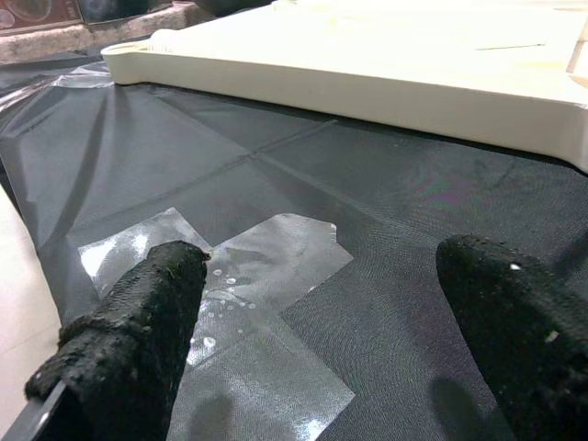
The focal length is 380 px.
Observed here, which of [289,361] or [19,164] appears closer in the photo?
[289,361]

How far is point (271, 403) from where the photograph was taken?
121mm

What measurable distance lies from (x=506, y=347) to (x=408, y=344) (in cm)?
6.4

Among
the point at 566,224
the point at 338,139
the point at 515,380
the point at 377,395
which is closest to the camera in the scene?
the point at 515,380

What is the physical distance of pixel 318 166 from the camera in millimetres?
243

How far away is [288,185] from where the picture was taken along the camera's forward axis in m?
0.229

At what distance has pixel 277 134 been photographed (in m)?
0.288

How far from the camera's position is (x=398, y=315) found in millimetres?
144

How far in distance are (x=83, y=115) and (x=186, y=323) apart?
0.360 meters

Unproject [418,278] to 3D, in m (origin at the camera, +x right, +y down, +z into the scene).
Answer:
(0.051, 0.024, 0.158)

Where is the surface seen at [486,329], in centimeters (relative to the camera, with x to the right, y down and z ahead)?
(4.0, 2.3, 7.9)

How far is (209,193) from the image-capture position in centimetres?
22.9

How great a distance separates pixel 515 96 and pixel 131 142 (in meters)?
0.275

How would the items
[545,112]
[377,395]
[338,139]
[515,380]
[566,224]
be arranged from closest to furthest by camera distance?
[515,380], [377,395], [566,224], [545,112], [338,139]

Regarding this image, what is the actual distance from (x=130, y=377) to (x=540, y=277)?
75mm

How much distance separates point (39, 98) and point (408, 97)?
1.326 feet

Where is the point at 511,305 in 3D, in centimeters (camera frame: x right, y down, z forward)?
(4.0, 1.6, 7.1)

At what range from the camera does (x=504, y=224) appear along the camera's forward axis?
178 mm

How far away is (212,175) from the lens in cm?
24.7

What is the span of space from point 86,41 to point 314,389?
1051mm

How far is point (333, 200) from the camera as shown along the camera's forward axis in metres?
0.210

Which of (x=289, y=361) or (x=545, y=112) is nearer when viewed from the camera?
(x=289, y=361)

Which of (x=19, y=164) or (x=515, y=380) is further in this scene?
(x=19, y=164)
